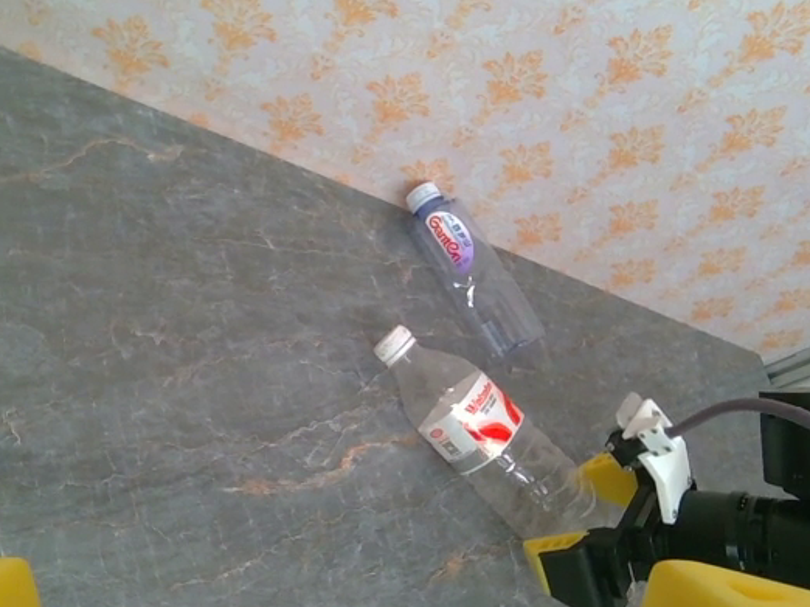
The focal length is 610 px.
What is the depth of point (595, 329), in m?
0.679
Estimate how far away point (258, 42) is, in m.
0.477
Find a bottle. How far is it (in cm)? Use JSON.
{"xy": [484, 291], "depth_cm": 54.8}
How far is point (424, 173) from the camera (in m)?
0.585
